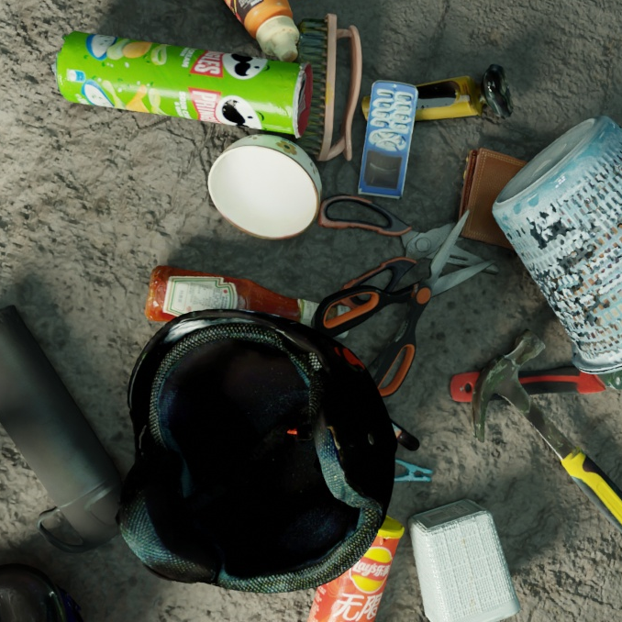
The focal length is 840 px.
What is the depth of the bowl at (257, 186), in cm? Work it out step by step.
Edges: (207, 186), (321, 186)
Actual size across the view ≈ 11.7 cm
Apparent size = 321 - 207 = 114 px
Distance = focal length × actual size / apparent size = 840 × 11.7 / 114 = 86.2 cm
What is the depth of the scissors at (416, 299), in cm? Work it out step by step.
Edges: (341, 333), (466, 211)
Actual size across the view ≈ 18.5 cm
Apparent size = √((466 - 341)² + (333 - 211)²) = 175 px
Distance = focal length × actual size / apparent size = 840 × 18.5 / 175 = 88.8 cm
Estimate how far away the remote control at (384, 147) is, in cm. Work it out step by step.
Edges: (394, 81), (375, 196)
Actual size across the view ≈ 12.4 cm
Apparent size = √((394 - 375)² + (196 - 81)²) = 117 px
Distance = focal length × actual size / apparent size = 840 × 12.4 / 117 = 89.0 cm
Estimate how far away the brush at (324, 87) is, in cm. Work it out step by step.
Edges: (329, 13), (331, 159)
Actual size across the view ≈ 15.2 cm
Apparent size = √((331 - 329)² + (159 - 13)²) = 146 px
Distance = focal length × actual size / apparent size = 840 × 15.2 / 146 = 87.5 cm
